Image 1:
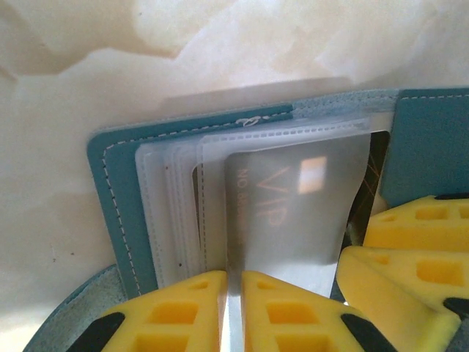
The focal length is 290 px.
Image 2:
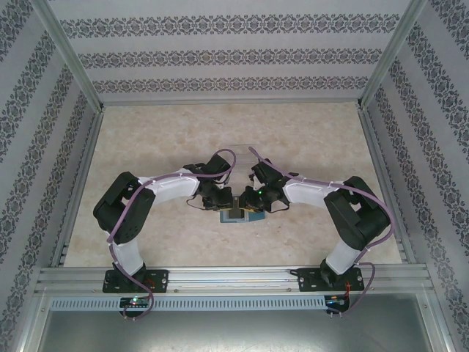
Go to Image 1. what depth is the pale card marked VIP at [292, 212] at Roughly 90 millimetres
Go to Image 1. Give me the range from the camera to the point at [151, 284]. Roughly 88 millimetres
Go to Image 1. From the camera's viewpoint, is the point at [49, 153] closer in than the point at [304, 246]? Yes
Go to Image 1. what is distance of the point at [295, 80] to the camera Roughly 87 millimetres
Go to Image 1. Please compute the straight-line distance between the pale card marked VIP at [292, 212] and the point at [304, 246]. Roughly 16 millimetres
